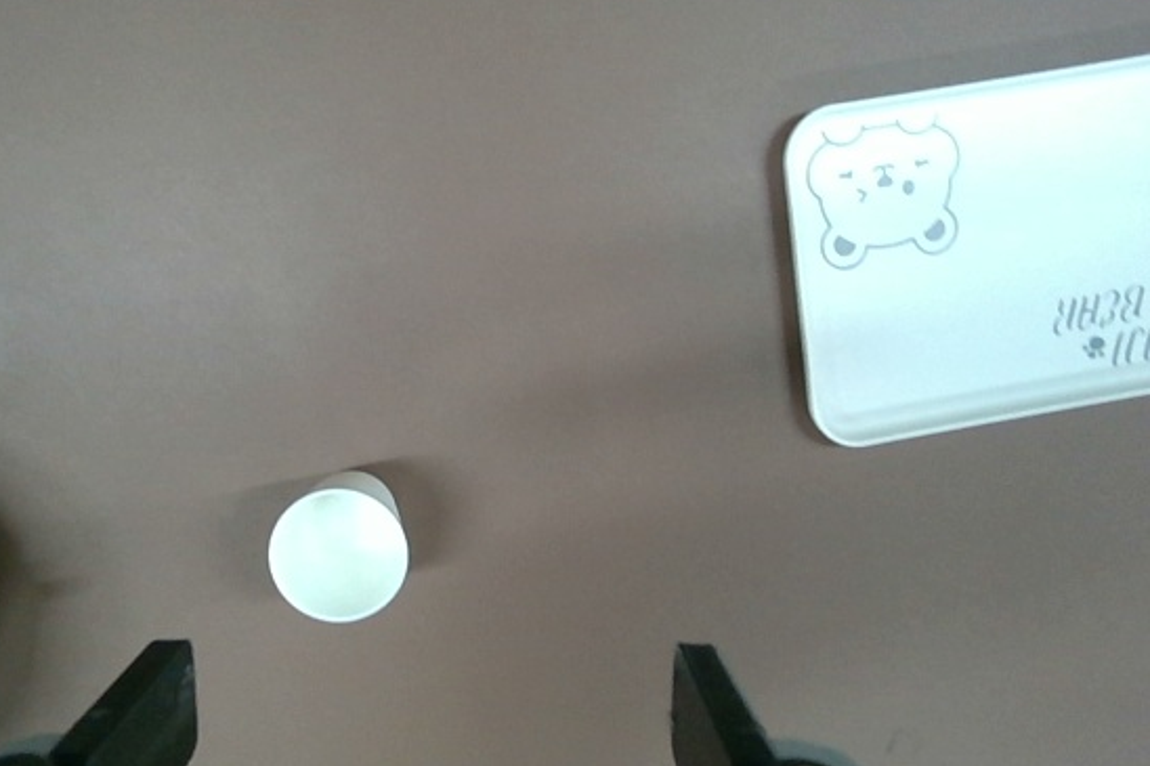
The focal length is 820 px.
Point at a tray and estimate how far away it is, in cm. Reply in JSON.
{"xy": [970, 219], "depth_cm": 53.4}
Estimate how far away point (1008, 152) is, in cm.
52.8
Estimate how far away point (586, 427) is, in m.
0.537
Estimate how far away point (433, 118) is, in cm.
50.2
